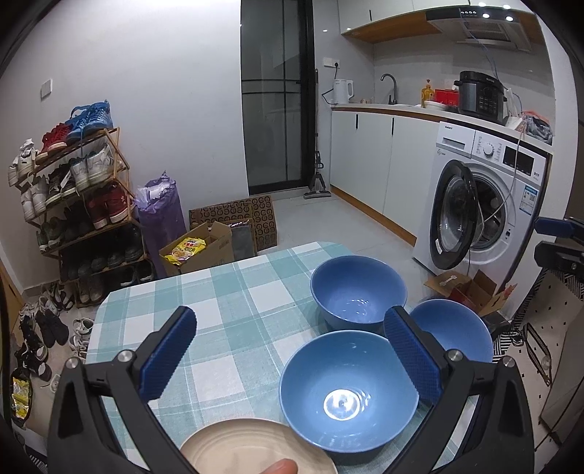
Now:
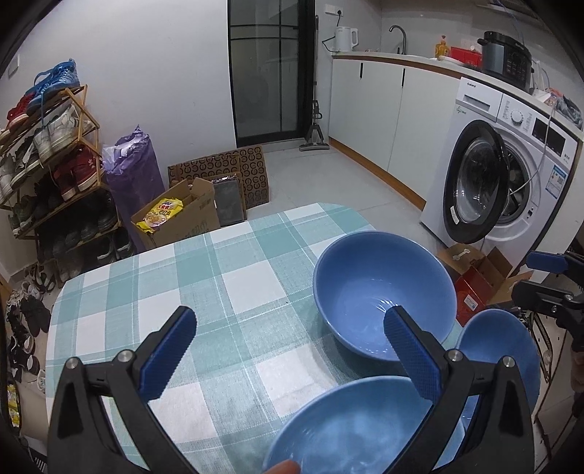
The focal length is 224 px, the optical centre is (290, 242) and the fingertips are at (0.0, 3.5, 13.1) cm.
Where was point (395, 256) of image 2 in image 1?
[367, 272]
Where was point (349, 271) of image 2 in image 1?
[337, 282]
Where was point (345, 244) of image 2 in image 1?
[331, 264]
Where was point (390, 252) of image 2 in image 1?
[364, 270]
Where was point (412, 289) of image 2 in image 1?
[386, 299]
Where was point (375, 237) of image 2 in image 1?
[352, 259]
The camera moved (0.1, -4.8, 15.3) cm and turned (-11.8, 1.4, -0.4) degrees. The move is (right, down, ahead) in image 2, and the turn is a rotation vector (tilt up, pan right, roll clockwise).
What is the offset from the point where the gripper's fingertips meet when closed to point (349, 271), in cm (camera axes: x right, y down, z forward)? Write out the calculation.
In image 1: (337, 282)
Lens distortion: small
Corrected for the turn = (337, 282) rotated by (11.8, -1.4, 0.4) degrees = (331, 236)
Disparity in y = 236 - 271 = -35 px
Pixels from centre = 236 - 242 = -6 px
Depth = (focal length * move down - pixels from centre * move ahead) / disparity = (224 * (-4.8) - (-6) * 15.3) / (-35) = (-1075.2 - (-91.8)) / (-35) = -983.4 / (-35) = 28.1 cm
Right of the camera ≈ 7.6 cm
Down from the camera ≈ 3.7 cm
Offset = (right, down, depth) - fingertips = (7.6, 3.7, 28.1) - (0.0, 3.5, 13.1) = (7.6, 0.2, 15.0) cm
If I closed now, would that point be between the fingertips? no
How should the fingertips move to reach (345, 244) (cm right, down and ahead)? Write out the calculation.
In image 1: (331, 264)
Lens distortion: small
Corrected for the turn = (331, 264) rotated by (11.8, -1.4, 0.4) degrees = (325, 218)
Disparity in y = 218 - 244 = -26 px
Pixels from centre = 218 - 242 = -24 px
Depth = (focal length * move down - pixels from centre * move ahead) / disparity = (224 * (-4.8) - (-24) * 15.3) / (-26) = (-1075.2 - (-367.2)) / (-26) = -708 / (-26) = 27.2 cm
Right of the camera ≈ 6.8 cm
Down from the camera ≈ 0.3 cm
Offset = (right, down, depth) - fingertips = (6.8, 0.3, 27.2) - (0.0, 3.5, 13.1) = (6.8, -3.2, 14.1) cm
If I closed now, would that point be between the fingertips? no
